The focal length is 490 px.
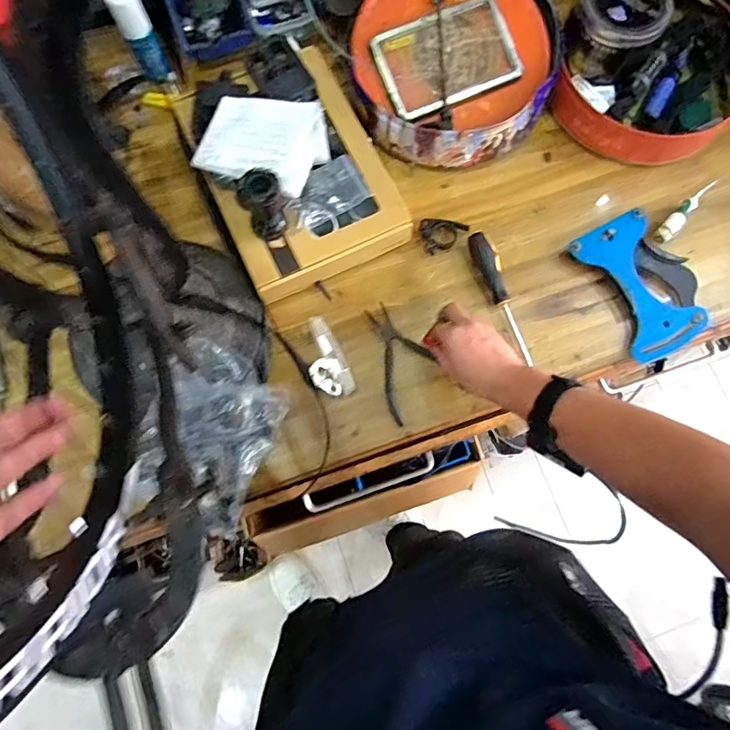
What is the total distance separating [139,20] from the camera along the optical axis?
0.670 metres

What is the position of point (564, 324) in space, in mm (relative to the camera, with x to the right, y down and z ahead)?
(276, -57, 686)

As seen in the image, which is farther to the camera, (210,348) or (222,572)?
(222,572)

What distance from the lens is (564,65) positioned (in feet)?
2.274

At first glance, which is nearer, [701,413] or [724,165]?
[724,165]

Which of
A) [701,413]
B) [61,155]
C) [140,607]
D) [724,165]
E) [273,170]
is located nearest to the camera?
[140,607]

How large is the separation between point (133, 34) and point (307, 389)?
55.7 centimetres

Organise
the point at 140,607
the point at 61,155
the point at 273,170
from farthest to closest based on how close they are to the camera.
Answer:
the point at 273,170
the point at 61,155
the point at 140,607

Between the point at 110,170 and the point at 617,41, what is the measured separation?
68.0cm

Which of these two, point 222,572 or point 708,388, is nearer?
point 222,572

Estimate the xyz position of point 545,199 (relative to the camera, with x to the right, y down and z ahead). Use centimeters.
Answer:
(26.0, -23.9, 70.8)

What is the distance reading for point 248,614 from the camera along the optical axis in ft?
4.465

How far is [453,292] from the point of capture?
2.259 ft

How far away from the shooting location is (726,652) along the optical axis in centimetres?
34.5

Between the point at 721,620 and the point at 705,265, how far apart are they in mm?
536

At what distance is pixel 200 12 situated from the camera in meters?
0.709

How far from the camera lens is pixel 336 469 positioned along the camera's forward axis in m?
0.653

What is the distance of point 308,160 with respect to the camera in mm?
621

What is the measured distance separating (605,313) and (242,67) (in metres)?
0.615

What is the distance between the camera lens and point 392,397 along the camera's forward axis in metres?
0.653

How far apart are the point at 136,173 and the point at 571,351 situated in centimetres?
67.8

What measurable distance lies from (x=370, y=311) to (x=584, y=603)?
1.329 feet

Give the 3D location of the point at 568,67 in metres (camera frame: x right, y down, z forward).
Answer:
(0.303, -0.443, 0.724)
